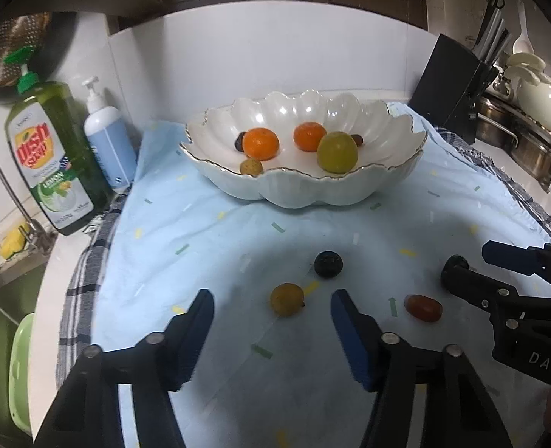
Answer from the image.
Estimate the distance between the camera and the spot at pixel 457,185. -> ~24.5 centimeters
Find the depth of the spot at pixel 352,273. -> ~17.2 centimeters
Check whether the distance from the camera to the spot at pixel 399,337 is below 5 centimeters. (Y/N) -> N
